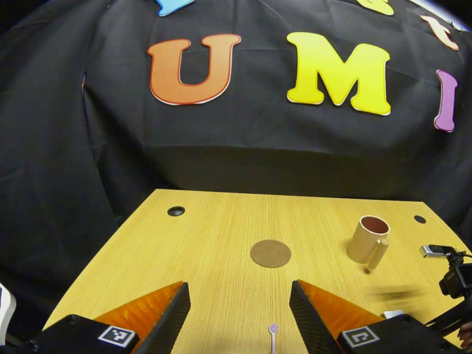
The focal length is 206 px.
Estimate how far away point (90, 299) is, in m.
0.24
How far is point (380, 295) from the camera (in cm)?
27.8
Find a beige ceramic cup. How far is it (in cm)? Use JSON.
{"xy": [369, 238], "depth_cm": 32.7}
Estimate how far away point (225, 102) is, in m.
0.50
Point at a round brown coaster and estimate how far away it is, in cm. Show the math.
Location: (270, 253)
Edges: (250, 249), (290, 258)
Size in pixels = √((290 − 250)² + (258 − 249)²) = 41 px
Physical size ≈ 8.1 cm
Distance = focal length × physical size ÷ size in pixels = 206 × 8.1 ÷ 41 = 40.7 cm
